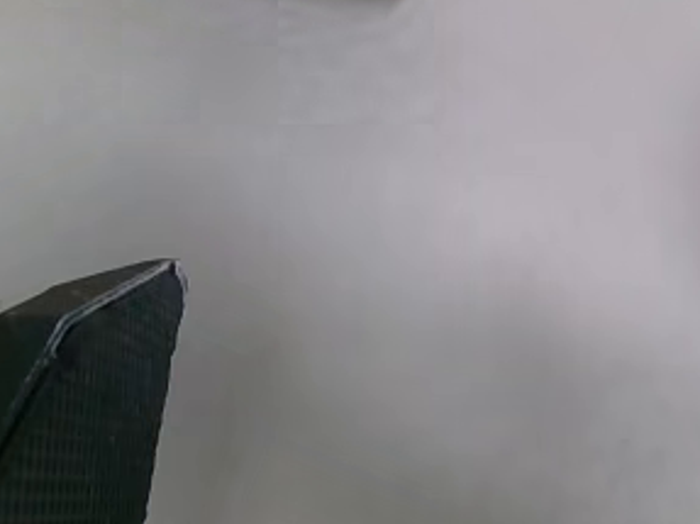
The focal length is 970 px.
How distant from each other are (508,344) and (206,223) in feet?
0.211

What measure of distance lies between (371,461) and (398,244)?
0.050 metres

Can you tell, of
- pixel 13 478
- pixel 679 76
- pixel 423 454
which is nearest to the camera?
pixel 13 478

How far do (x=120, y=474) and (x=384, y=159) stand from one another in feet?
0.449

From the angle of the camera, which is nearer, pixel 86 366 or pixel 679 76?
pixel 86 366

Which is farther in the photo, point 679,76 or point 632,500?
point 679,76

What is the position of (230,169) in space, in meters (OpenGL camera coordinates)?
(-0.024, 0.019, -0.202)

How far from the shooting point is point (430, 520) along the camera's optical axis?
0.163 meters

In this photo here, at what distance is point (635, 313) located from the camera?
0.200m

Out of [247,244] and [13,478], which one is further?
[247,244]

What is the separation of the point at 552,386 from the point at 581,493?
0.073 ft

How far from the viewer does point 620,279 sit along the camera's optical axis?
0.673 ft

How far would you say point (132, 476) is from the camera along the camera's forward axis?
89mm

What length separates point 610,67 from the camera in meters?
0.247

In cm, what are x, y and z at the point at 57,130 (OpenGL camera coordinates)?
(-5.9, 2.7, -19.9)

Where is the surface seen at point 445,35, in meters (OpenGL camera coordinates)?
(0.024, 0.058, -0.242)

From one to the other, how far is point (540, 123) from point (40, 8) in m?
0.118

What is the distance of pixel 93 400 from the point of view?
8.0 centimetres

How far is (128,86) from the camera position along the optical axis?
0.689ft

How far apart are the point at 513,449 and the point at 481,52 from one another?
0.359 feet

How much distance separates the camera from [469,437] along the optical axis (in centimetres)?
17.5

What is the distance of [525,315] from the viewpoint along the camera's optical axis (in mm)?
195

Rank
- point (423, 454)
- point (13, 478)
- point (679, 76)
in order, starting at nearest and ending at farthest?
1. point (13, 478)
2. point (423, 454)
3. point (679, 76)
